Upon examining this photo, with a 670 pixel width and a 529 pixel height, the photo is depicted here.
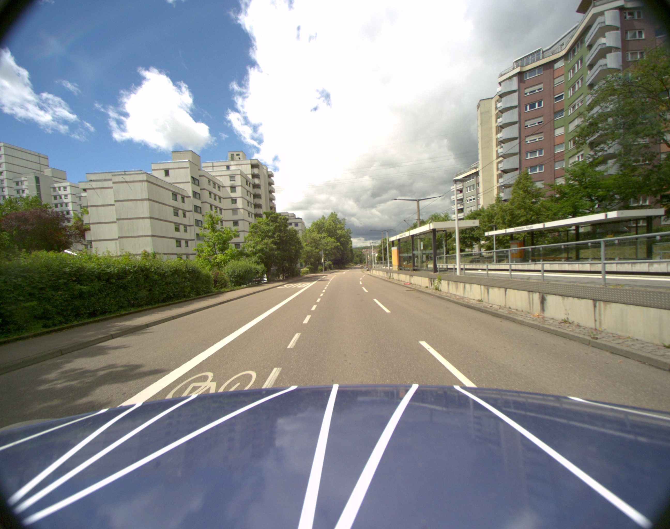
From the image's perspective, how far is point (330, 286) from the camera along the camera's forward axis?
18.7 metres

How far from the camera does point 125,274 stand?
837 cm

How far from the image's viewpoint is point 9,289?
547 centimetres

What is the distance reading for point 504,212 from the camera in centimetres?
3377

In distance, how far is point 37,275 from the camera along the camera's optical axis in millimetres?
6112

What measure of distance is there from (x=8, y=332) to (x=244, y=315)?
531cm

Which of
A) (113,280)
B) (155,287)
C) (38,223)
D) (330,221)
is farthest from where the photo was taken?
(330,221)

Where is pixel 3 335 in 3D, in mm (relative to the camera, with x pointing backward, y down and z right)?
(-5435, 1586, -7682)

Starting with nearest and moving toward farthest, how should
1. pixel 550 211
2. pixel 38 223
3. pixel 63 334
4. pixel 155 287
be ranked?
pixel 63 334
pixel 155 287
pixel 550 211
pixel 38 223

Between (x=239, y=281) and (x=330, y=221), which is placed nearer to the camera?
(x=239, y=281)

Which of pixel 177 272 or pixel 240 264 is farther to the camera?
pixel 240 264

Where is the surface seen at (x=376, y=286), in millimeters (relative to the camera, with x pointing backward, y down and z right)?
(-18186, 1468, 3111)

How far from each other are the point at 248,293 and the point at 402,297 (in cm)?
951

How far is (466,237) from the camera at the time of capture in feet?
131

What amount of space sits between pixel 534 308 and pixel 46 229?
2406 inches

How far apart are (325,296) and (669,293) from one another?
1102 centimetres

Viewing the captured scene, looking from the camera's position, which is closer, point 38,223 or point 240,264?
point 240,264

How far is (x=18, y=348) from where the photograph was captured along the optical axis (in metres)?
5.35

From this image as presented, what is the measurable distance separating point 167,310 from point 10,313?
4463mm

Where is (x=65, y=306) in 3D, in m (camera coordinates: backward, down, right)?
(-6.62, 1.12, -7.64)

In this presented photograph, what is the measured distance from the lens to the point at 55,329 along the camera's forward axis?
6505mm

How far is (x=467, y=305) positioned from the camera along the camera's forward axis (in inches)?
329

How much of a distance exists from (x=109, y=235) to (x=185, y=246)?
10457 millimetres
